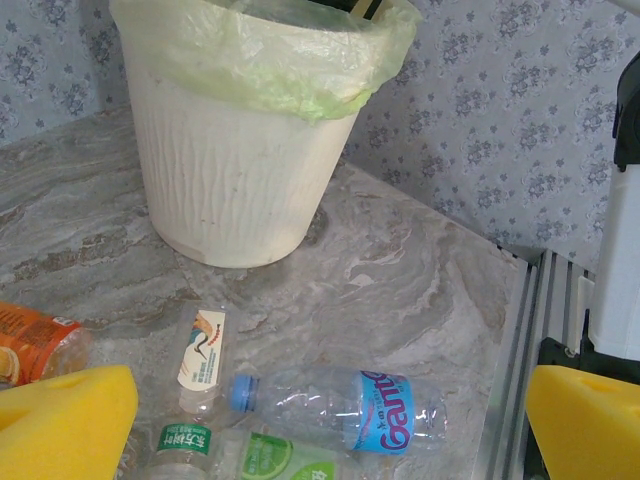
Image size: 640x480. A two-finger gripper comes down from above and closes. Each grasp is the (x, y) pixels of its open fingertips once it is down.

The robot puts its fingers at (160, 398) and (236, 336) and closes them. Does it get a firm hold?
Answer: Yes

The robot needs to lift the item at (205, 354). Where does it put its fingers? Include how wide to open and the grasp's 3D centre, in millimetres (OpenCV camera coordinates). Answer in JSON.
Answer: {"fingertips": [[162, 364], [233, 362]], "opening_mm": 64, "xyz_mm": [-118, 115, 366]}

